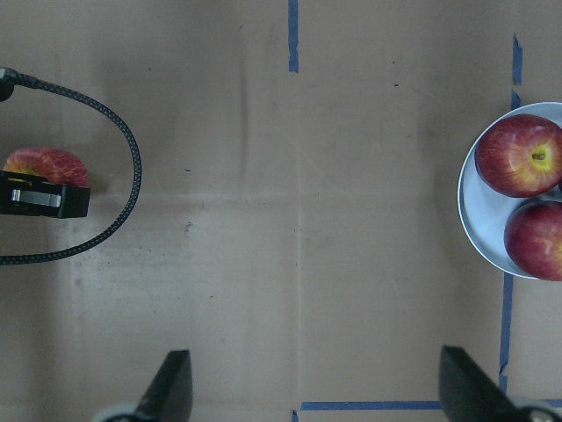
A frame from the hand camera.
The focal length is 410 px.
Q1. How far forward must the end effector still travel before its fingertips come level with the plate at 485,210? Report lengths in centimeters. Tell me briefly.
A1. Around 27 cm to go.

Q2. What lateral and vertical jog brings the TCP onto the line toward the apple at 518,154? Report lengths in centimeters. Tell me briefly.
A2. 19 cm right and 9 cm up, then it's aligned.

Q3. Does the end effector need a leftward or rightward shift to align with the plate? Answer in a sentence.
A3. For the plate, it's right.

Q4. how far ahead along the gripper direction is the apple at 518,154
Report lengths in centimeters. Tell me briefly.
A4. Approximately 21 cm.

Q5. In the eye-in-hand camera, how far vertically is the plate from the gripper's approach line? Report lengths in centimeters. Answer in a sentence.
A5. Shift 3 cm up to line up.

